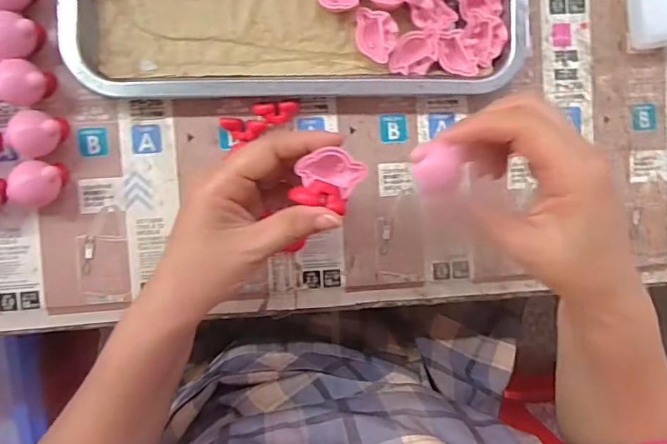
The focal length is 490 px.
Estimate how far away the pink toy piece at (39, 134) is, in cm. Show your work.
Opposite edges: (3, 134), (67, 134)
Actual size ~ 4.2 cm
Size in pixels = 67 - 3 = 64 px
Distance = focal length * actual size / size in pixels = 490 * 4.2 / 64 = 32.2 cm
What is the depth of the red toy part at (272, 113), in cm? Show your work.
Opposite edges: (251, 112), (298, 110)
Actual size ~ 3.3 cm
Size in pixels = sqrt((298 - 251)**2 + (112 - 110)**2) = 47 px
Distance = focal length * actual size / size in pixels = 490 * 3.3 / 47 = 34.4 cm
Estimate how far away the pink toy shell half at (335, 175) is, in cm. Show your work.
Opposite edges: (302, 157), (351, 195)
Actual size ~ 3.3 cm
Size in pixels = sqrt((351 - 302)**2 + (195 - 157)**2) = 62 px
Distance = focal length * actual size / size in pixels = 490 * 3.3 / 62 = 26.1 cm
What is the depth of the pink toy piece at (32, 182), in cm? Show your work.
Opposite edges: (5, 184), (65, 184)
Actual size ~ 3.9 cm
Size in pixels = 65 - 5 = 60 px
Distance = focal length * actual size / size in pixels = 490 * 3.9 / 60 = 31.9 cm
